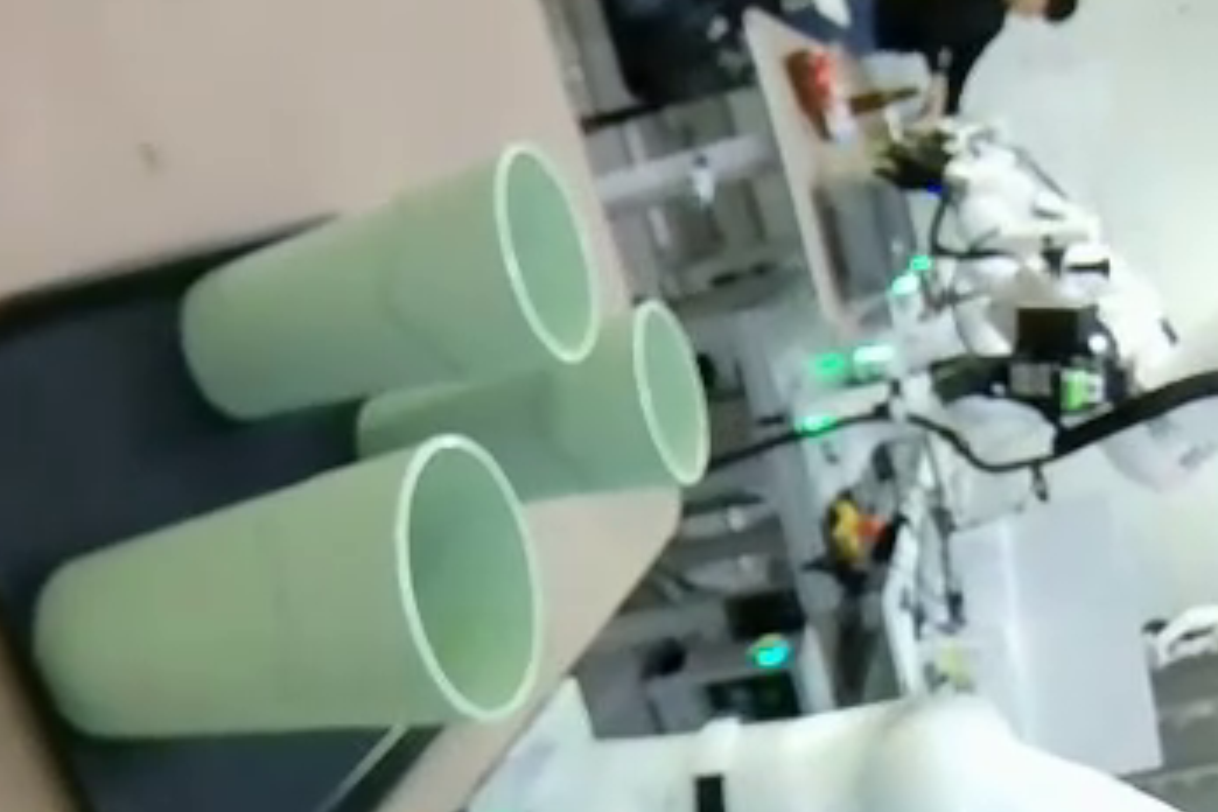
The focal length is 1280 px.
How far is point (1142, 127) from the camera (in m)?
4.489
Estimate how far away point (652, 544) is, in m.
1.009
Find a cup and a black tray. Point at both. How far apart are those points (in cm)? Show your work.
Cup: pixel (467, 278), depth ≈ 45.3 cm
Black tray: pixel (85, 442), depth ≈ 45.7 cm
Gap in the image plane ≈ 15.6 cm
Depth gap = 45.7 - 45.3 = 0.4 cm
Total distance = √(gap in the image plane² + depth gap²) = √(15.6² + 0.4²) = 15.6 cm
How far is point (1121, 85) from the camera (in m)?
4.452
